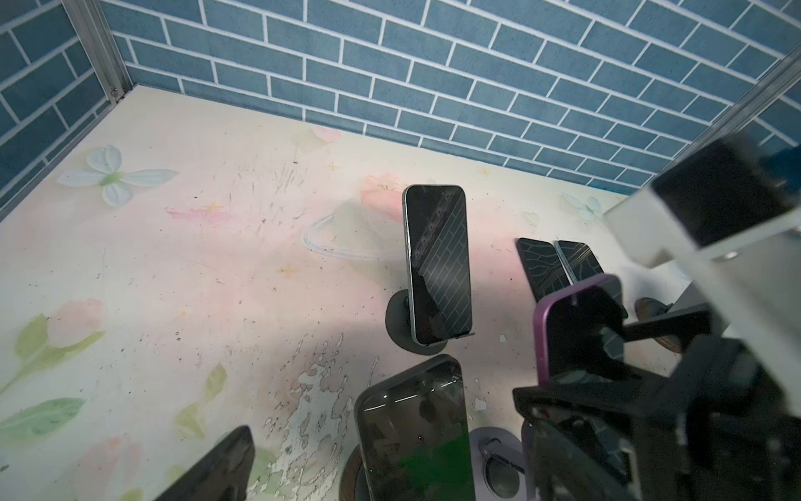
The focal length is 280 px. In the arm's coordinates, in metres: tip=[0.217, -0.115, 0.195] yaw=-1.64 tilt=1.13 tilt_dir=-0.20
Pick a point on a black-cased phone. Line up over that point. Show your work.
Black-cased phone: at (416, 433)
Spot straight below the gripper: (325, 479)
Gap right in the image ≈ 0.037 m
Gap up in the image ≈ 0.014 m
Image right, in the arm's axes = (cos(yaw), sin(yaw)) = (cos(-1.64), sin(-1.64)) = (-0.069, -0.998)
Image up, in the arm's axes = (-sin(yaw), cos(yaw)) = (0.998, -0.069)
Move = gap right × image right + gap up × image up = 0.037 × (-0.069, -0.998) + 0.014 × (0.998, -0.069) = (0.011, -0.038) m
New position = tip + move = (0.217, -0.115) + (0.011, -0.038) = (0.228, -0.153) m
Length of the move = √(0.011² + (-0.038)²) = 0.040 m
Lined up already (within 0.02 m)? 0.040 ≥ 0.02, so no
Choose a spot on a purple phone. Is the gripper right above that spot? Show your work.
Purple phone: at (568, 320)
Spot straight below the gripper: (325, 479)
Gap right in the image ≈ 0.113 m
Gap up in the image ≈ 0.062 m
Image right, in the arm's axes = (cos(yaw), sin(yaw)) = (cos(-1.64), sin(-1.64)) = (-0.069, -0.998)
Image up, in the arm's axes = (-sin(yaw), cos(yaw)) = (0.998, -0.069)
Move = gap right × image right + gap up × image up = 0.113 × (-0.069, -0.998) + 0.062 × (0.998, -0.069) = (0.054, -0.117) m
New position = tip + move = (0.217, -0.115) + (0.054, -0.117) = (0.271, -0.232) m
Length of the move = √(0.054² + (-0.117)²) = 0.129 m
Lined up (within 0.02 m)? 0.129 ≥ 0.02, so no
